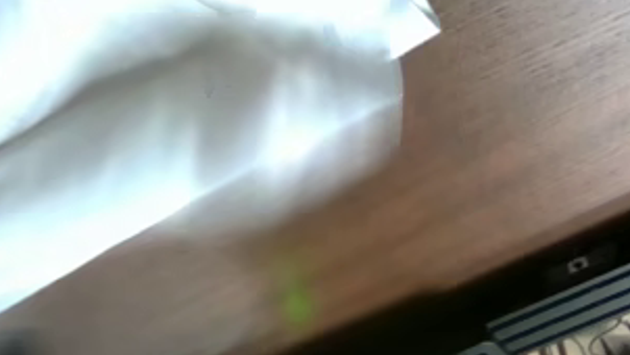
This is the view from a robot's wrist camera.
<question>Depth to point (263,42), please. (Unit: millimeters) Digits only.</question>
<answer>164</answer>
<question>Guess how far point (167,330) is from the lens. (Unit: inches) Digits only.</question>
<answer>13</answer>
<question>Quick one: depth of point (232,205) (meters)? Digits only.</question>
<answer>0.25</answer>
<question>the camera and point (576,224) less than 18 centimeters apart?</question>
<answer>No</answer>
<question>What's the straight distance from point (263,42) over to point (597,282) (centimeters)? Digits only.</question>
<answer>23</answer>
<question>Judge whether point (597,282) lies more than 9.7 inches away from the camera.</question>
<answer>Yes</answer>
